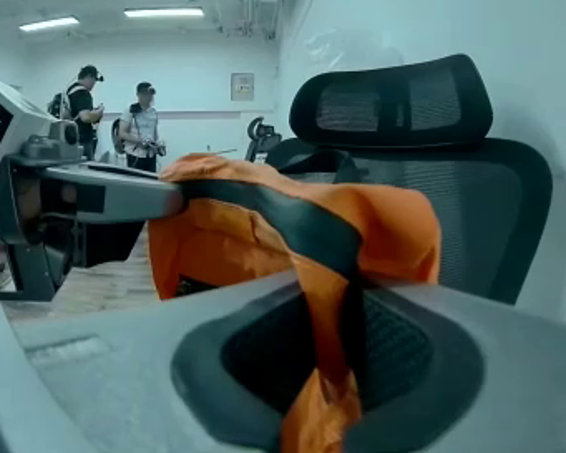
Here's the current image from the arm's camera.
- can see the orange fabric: True.
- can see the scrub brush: False.
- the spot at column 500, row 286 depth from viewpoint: 30 cm.
